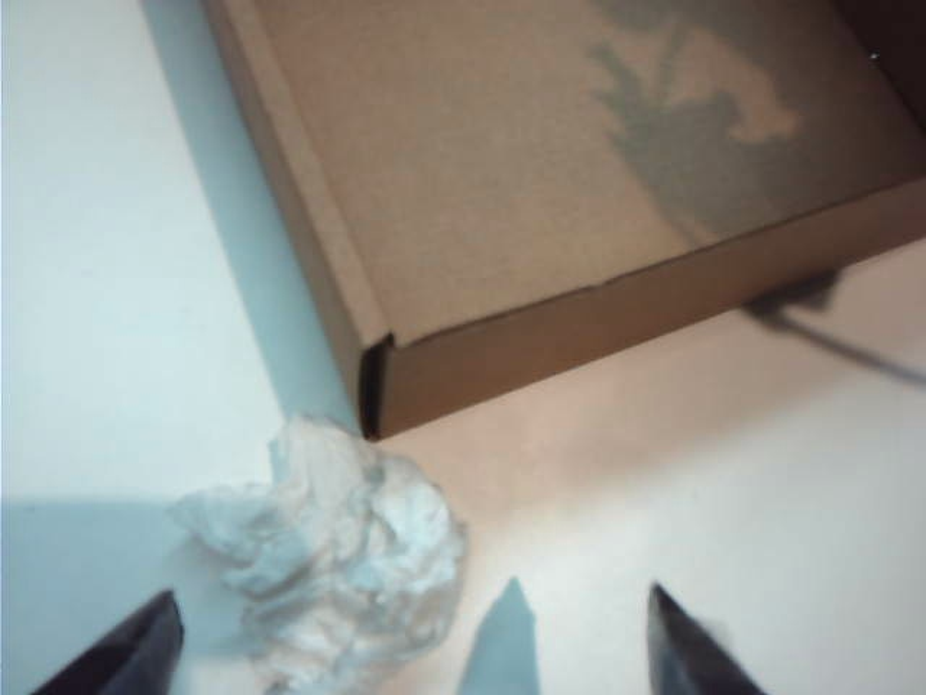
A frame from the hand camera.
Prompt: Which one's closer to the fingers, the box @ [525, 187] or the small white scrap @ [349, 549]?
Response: The small white scrap

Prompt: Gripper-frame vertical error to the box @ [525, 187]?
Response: Up 31 mm

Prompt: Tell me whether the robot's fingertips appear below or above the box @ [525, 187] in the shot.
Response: Below

